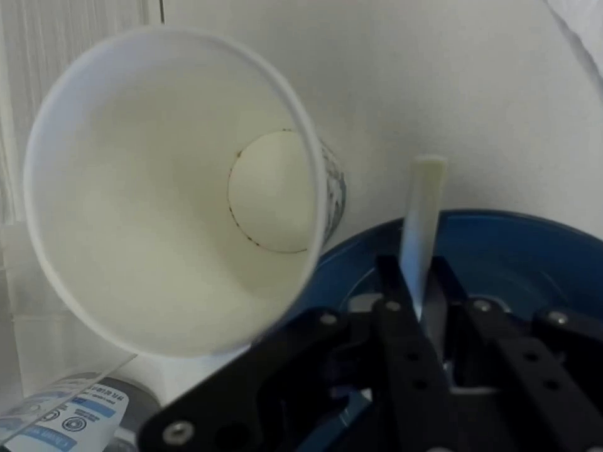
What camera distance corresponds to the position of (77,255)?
0.15m

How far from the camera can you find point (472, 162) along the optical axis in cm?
21.5

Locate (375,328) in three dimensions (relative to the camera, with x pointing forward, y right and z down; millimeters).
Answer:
(118, 19, 26)

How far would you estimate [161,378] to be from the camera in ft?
0.91

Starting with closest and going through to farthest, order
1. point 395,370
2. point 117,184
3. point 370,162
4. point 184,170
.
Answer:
1. point 395,370
2. point 117,184
3. point 184,170
4. point 370,162

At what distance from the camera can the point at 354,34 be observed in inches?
8.76

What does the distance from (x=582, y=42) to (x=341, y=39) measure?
108 mm

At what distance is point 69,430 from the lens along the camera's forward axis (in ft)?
0.77

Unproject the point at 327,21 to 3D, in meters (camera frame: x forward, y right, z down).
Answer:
(0.225, 0.013, -0.100)

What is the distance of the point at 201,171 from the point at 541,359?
16.9 cm

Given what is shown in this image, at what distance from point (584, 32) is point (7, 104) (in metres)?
0.23

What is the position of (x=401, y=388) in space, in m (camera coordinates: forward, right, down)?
(0.087, 0.019, 0.031)

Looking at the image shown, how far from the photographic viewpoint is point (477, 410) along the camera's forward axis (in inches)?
3.49

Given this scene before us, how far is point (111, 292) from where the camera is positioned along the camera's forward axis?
152 mm

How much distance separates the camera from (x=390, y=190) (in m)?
0.23

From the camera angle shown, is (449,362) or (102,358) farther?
(102,358)

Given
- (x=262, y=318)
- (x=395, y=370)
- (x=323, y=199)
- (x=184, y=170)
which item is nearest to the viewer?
(x=395, y=370)

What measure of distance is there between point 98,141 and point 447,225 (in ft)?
0.40

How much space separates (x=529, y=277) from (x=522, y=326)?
0.08m

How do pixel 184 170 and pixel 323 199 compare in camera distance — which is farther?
pixel 184 170

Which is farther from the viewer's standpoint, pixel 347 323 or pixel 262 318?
pixel 262 318

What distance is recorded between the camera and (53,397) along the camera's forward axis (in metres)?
0.26

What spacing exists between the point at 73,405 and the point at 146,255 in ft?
0.43
